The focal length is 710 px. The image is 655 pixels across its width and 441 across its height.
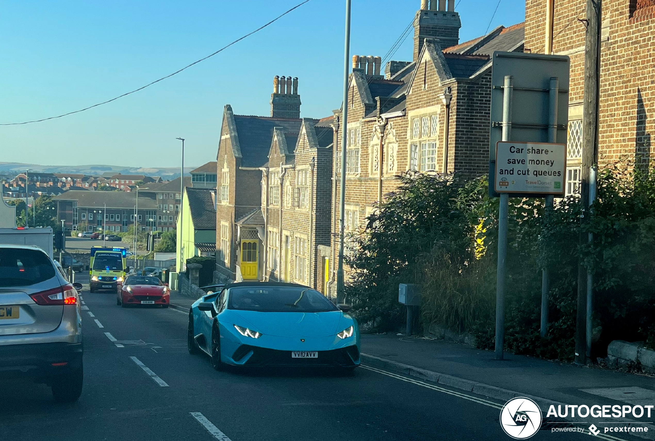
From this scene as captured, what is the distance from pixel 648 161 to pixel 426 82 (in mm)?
9409

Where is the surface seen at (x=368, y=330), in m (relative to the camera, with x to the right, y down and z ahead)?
(1.01, 2.69, 17.44)

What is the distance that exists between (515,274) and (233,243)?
32.7m

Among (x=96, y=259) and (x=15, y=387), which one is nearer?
(x=15, y=387)

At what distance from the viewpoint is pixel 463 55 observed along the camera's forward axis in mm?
20766

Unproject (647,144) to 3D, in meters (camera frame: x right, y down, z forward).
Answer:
(5.63, -1.34, 12.48)

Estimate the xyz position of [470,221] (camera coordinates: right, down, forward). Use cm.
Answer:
(295, 1, 1461)

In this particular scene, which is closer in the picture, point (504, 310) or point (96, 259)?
point (504, 310)

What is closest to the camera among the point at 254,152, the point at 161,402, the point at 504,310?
the point at 161,402

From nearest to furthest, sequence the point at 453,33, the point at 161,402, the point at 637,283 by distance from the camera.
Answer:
the point at 161,402, the point at 637,283, the point at 453,33

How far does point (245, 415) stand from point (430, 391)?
2662 millimetres

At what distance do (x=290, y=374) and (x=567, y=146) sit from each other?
8.69 metres

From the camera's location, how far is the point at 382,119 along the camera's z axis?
24219 millimetres

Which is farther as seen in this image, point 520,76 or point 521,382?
point 520,76

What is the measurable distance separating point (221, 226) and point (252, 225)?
7.71 m

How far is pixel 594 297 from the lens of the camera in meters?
10.5

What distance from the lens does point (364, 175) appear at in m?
26.4

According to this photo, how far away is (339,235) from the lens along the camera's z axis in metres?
21.3

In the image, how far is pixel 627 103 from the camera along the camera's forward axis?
1293 centimetres

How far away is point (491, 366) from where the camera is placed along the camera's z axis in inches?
408

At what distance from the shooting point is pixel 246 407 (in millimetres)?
7664

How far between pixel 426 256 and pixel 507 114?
4811mm

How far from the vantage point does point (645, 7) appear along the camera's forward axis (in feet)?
41.9
